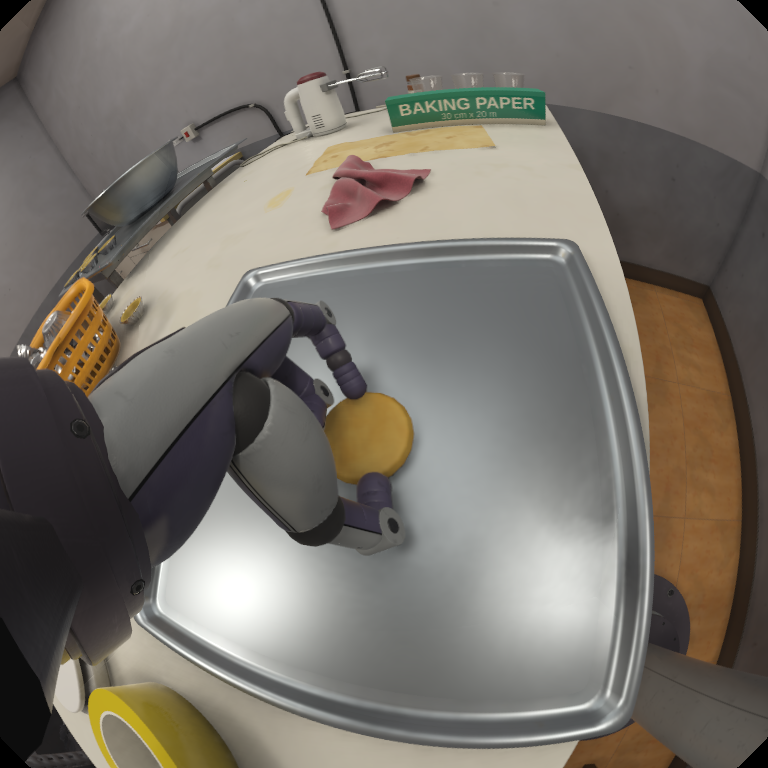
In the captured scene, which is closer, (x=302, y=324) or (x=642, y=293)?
(x=302, y=324)

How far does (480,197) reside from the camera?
29.0 centimetres

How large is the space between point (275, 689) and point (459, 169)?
0.528 meters

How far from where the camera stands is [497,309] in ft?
0.673

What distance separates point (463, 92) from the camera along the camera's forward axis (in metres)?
0.398

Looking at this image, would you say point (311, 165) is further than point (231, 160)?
No

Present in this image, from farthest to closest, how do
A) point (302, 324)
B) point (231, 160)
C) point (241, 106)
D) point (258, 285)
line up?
point (231, 160) → point (241, 106) → point (258, 285) → point (302, 324)

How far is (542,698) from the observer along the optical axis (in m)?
0.083

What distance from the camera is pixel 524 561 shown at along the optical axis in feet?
0.411

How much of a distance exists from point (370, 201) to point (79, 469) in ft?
1.148

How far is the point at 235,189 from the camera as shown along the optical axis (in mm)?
535

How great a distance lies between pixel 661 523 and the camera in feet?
2.022

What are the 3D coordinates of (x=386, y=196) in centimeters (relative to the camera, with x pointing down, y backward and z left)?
(-22.3, -32.8, -0.3)

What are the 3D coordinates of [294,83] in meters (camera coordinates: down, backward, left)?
(-1.166, -0.787, 0.347)

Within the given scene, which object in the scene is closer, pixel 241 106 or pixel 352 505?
pixel 352 505

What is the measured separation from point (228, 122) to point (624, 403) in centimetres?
170.4

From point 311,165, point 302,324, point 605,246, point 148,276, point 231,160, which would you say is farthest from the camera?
point 231,160

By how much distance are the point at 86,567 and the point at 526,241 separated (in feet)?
0.952

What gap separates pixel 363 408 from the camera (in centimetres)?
17.9

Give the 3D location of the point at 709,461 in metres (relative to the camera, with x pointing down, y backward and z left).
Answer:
(0.264, -0.634, -1.110)

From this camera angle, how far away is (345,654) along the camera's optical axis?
11.8cm

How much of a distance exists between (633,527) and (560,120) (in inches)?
47.34

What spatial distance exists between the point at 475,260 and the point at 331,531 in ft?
0.733
